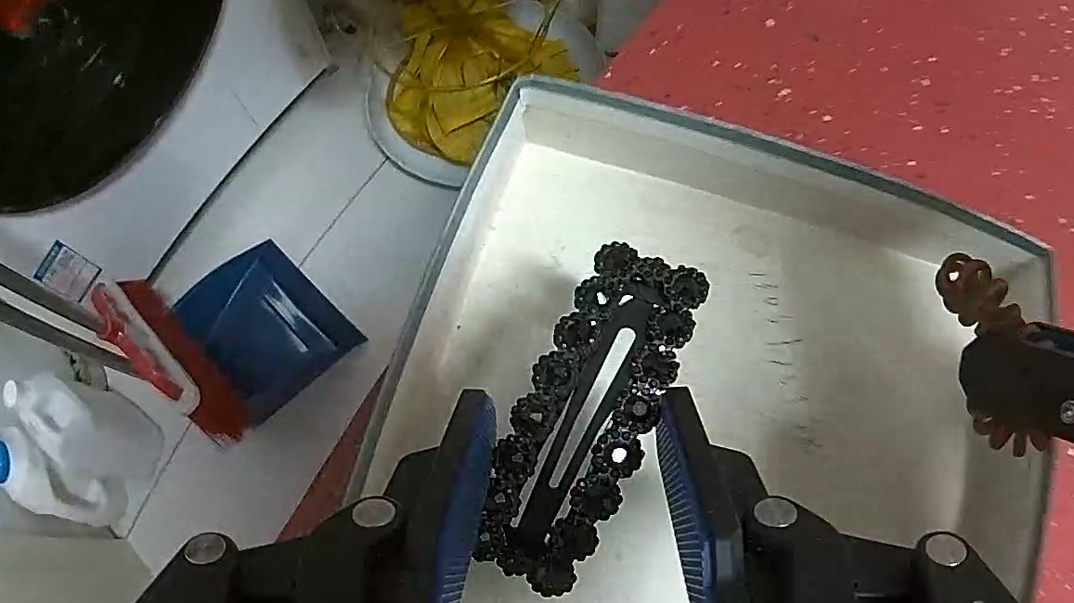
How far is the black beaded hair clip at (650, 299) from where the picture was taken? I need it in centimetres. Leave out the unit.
12.9
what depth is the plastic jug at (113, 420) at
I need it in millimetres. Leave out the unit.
578
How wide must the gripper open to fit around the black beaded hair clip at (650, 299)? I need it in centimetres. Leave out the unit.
2.6
